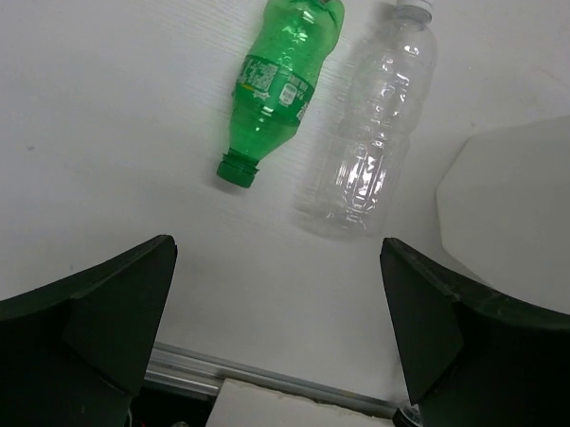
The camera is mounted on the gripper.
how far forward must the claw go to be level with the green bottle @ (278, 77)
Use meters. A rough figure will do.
Looks like 0.16 m.
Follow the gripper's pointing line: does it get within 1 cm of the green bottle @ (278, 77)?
no
